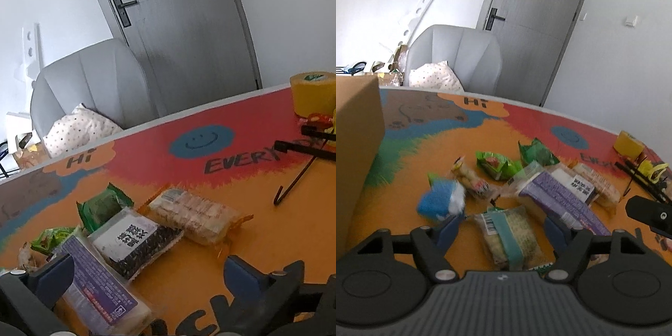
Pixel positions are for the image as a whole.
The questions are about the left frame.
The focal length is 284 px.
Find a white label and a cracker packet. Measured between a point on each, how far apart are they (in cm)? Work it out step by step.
White label: at (135, 242), depth: about 23.1 cm
Cracker packet: at (195, 217), depth: about 24.1 cm
Offset across the image: about 5.5 cm
Depth offset = 24.1 - 23.1 = 1.0 cm
Total distance = sqrt(offset across the image^2 + depth offset^2) = sqrt(5.5^2 + 1.0^2) = 5.6 cm
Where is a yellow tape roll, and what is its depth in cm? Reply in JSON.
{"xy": [315, 91], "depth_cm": 31.4}
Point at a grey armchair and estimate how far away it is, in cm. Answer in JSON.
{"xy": [93, 87], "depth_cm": 102.7}
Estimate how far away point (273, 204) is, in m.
0.250
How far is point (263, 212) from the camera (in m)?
0.247
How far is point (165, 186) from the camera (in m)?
0.338
